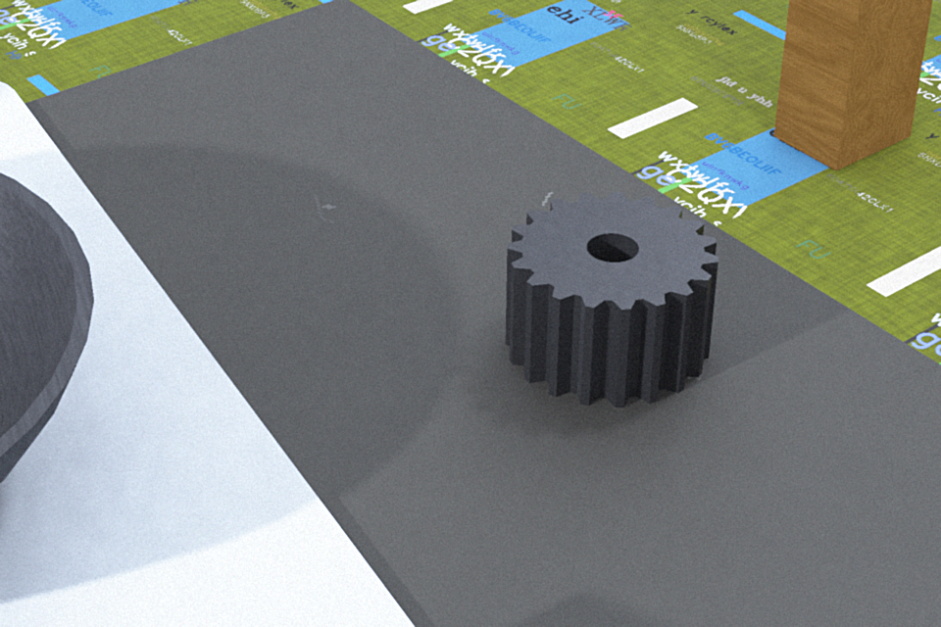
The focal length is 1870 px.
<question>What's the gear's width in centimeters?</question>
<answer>4.1 centimeters</answer>
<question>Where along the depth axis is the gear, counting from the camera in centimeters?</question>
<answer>35.7 centimeters</answer>
